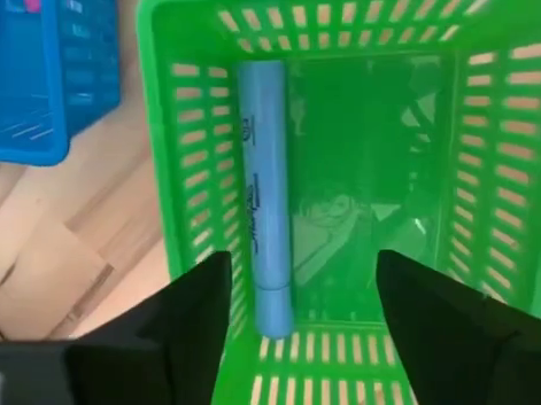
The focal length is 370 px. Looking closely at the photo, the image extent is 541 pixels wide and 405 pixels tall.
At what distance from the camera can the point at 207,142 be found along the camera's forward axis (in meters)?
0.134

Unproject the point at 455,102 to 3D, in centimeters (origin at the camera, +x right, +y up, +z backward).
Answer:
(7.1, 3.9, -14.3)

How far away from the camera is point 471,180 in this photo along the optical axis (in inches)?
5.36

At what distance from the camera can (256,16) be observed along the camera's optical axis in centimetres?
10.7

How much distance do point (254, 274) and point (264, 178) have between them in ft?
0.143

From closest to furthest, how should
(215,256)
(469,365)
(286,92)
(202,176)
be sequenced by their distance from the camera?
(469,365) → (215,256) → (202,176) → (286,92)

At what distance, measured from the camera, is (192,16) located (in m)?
0.104

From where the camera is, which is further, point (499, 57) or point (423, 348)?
point (499, 57)

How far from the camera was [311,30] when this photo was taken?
0.394ft

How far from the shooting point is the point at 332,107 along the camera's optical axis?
0.151m

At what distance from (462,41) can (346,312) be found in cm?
12.3

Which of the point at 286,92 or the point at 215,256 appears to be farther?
the point at 286,92

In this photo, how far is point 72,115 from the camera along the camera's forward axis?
0.119 metres

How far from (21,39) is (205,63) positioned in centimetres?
9.4

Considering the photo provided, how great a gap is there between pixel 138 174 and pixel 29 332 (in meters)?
0.121

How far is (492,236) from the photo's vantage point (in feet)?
0.407

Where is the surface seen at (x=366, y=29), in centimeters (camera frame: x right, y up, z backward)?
(3.1, 5.6, -11.9)

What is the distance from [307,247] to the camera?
17.0 cm

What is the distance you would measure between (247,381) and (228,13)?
13.8 centimetres

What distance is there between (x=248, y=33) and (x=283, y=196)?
61mm

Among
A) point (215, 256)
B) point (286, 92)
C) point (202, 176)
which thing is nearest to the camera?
point (215, 256)

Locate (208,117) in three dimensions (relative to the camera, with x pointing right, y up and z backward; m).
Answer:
(-0.022, 0.030, -0.133)

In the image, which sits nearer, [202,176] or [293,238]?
[202,176]
